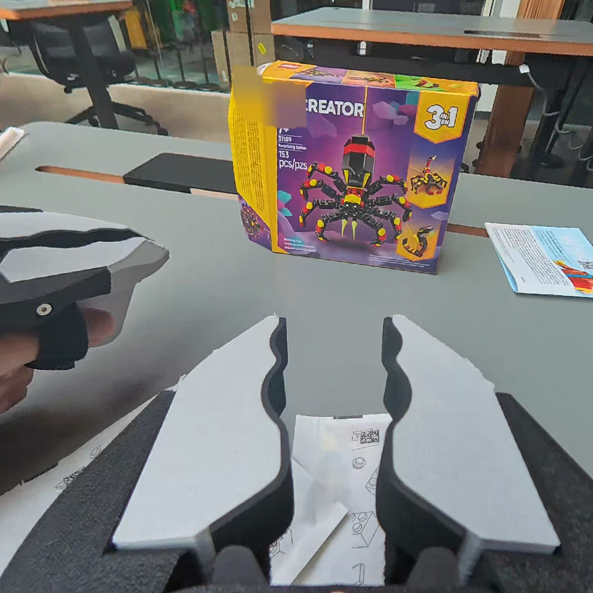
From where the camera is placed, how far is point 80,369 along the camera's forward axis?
27.6 cm

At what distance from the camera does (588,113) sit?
133.92 inches

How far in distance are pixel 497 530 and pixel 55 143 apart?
748 millimetres

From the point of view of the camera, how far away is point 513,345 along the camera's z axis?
0.273m

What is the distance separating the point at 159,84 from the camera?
446.8cm

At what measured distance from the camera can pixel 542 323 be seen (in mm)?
290

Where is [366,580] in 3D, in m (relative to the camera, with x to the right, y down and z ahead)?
(0.030, 0.121, 0.146)

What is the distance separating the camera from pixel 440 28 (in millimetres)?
1555

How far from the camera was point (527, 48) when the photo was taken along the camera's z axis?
4.369ft

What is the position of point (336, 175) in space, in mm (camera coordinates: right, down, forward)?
(37, -94, 329)

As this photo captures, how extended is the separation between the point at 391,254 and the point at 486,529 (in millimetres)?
310

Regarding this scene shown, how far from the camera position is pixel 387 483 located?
0.066 m

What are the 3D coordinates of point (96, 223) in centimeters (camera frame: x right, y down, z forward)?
(-11.1, -3.8, 24.4)

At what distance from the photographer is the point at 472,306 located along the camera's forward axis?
31.1 centimetres
